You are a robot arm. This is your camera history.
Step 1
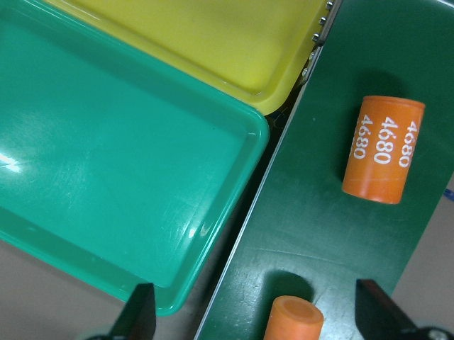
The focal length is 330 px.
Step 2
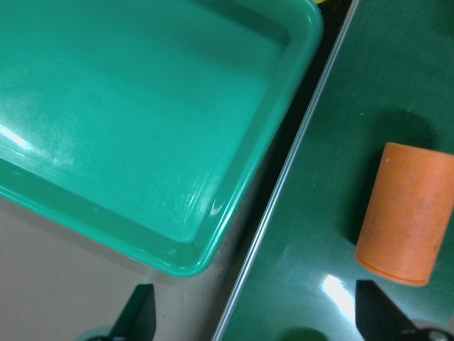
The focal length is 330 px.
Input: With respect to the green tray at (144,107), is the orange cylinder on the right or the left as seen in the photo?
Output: Right
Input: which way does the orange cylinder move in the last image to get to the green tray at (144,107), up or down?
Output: Up
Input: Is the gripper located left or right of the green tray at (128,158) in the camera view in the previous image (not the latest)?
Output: Right
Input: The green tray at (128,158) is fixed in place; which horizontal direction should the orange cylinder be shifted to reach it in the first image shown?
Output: Left
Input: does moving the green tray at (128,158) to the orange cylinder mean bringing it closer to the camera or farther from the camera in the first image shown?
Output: Closer
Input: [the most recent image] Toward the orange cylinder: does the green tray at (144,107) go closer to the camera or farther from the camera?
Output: Closer
